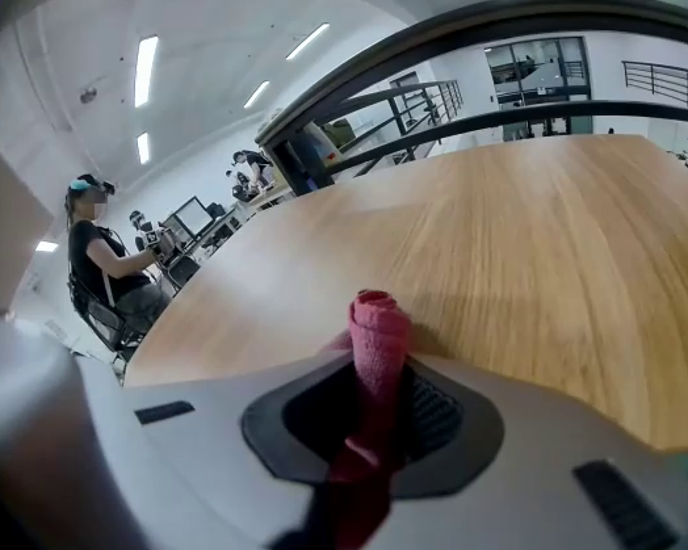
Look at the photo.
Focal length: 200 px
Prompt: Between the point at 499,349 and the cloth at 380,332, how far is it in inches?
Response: 2.9 in.

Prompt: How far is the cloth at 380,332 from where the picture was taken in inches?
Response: 3.5 in.

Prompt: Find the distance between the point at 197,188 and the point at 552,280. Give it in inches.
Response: 227.7 in.

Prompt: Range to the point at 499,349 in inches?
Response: 3.5 in.

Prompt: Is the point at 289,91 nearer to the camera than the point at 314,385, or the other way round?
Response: The point at 314,385.

